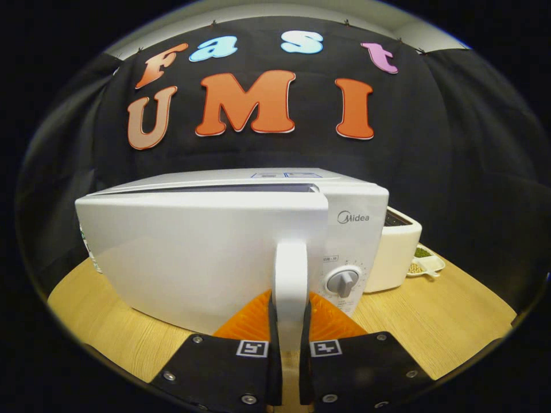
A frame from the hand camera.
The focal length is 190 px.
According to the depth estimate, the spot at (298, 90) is 53.7 cm from the camera.
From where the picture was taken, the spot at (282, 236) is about 13.1 cm away.
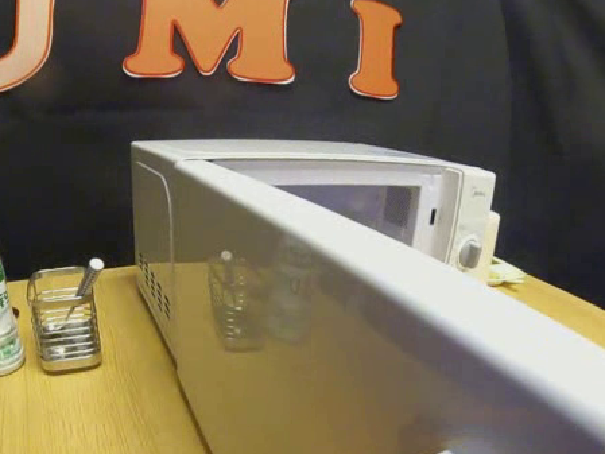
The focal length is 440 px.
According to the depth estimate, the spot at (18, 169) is 66.6 cm from the camera.
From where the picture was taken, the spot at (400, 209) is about 55.3 cm away.
